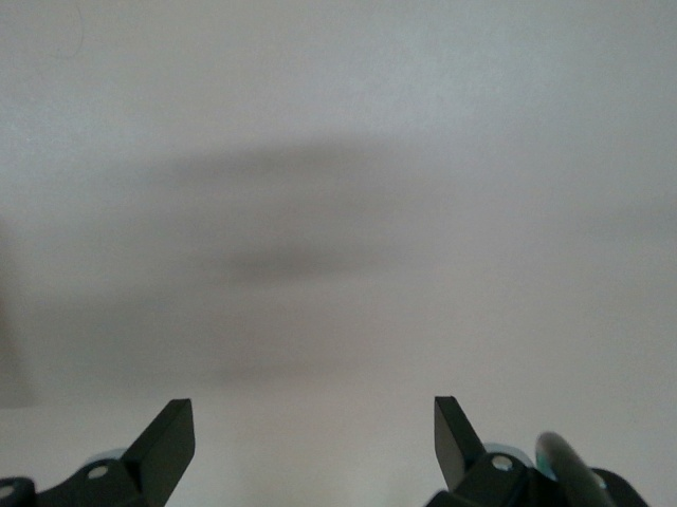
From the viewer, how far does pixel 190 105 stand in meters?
0.403

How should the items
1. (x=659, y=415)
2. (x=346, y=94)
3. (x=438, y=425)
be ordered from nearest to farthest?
(x=438, y=425), (x=346, y=94), (x=659, y=415)

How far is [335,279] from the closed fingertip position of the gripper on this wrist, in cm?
29.3

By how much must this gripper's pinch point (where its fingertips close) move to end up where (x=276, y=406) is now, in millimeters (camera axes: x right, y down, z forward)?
(-70, 130, 348)

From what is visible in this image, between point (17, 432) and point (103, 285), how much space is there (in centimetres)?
26.8

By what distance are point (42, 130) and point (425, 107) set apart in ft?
1.280

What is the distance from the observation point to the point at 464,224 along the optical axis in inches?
16.89

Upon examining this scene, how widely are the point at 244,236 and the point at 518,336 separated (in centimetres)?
32.9

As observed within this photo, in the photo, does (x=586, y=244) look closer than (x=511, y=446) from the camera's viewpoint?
Yes

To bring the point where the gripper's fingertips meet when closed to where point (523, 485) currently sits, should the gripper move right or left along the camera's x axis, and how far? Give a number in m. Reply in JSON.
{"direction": "right", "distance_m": 0.054}

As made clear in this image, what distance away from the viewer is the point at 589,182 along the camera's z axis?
16.15 inches

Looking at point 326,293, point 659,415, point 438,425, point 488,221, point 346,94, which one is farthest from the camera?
point 659,415

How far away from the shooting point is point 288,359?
490 millimetres

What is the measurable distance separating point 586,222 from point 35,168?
0.583 meters

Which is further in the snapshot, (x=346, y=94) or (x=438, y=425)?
(x=346, y=94)

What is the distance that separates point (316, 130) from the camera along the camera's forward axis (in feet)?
1.333

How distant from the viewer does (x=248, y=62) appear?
0.389m

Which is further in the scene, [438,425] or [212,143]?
[212,143]

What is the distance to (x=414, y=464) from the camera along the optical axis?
1.745 ft

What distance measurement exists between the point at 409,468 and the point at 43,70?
2.021 ft

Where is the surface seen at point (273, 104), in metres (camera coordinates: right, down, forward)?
(-0.066, -0.148, 0.400)

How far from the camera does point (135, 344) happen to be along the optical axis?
493mm

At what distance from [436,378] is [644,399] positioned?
252 millimetres

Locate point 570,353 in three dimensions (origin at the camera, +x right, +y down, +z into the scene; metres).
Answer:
(0.266, 0.114, 0.471)

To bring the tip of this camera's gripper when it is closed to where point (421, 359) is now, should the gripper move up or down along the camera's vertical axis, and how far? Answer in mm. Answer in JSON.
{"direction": "down", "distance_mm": 64}

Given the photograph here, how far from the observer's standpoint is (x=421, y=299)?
458mm

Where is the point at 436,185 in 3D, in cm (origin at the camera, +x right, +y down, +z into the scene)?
(9.7, -7.1, 41.8)
